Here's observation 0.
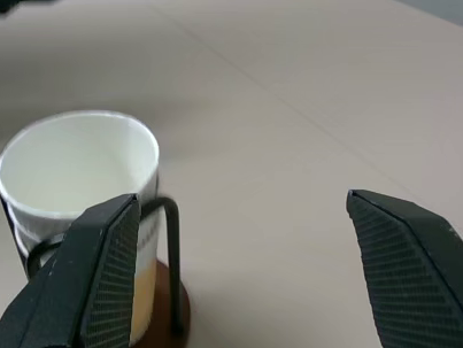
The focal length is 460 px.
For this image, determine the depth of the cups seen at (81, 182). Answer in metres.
0.233
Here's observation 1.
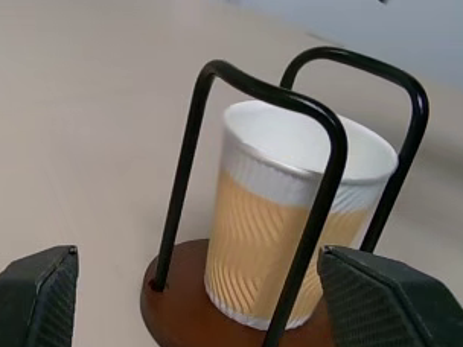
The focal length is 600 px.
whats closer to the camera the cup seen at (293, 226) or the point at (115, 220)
cup seen at (293, 226)
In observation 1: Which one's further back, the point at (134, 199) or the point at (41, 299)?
point at (134, 199)
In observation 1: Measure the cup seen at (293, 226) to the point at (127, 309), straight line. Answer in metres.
0.093
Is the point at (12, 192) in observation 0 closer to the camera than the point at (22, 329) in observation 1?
no
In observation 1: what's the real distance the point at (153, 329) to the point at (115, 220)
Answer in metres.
0.093
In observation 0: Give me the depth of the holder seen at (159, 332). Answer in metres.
0.268
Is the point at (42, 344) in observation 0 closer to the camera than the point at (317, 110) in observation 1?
yes
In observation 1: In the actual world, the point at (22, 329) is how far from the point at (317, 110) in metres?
0.148
